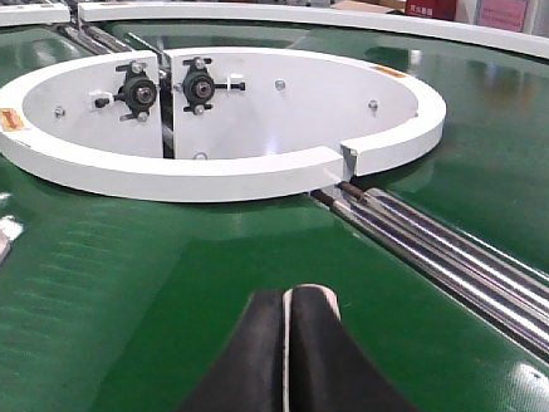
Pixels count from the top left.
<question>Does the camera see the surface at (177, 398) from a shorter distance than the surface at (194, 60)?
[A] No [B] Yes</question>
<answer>B</answer>
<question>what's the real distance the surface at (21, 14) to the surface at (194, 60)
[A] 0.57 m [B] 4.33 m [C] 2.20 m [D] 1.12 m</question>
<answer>A</answer>
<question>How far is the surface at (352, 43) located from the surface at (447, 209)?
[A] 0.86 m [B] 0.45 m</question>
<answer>A</answer>
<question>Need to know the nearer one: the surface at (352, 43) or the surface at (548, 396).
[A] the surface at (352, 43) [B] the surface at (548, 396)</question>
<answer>B</answer>
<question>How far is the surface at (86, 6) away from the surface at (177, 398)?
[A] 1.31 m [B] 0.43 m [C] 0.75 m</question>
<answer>A</answer>
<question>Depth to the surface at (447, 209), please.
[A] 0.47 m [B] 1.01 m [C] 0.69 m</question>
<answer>C</answer>
